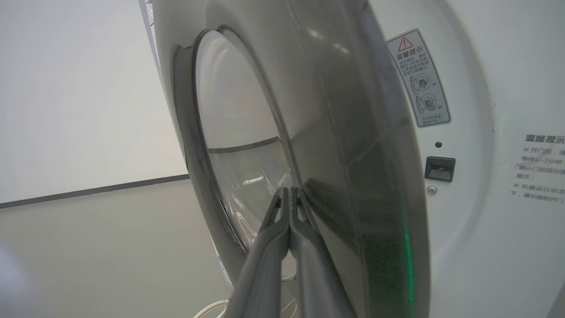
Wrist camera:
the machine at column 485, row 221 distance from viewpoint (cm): 15.7
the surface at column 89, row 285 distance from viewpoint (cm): 67.8
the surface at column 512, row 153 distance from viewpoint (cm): 13.2
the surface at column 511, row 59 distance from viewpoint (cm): 12.0
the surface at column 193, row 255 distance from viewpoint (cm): 77.3
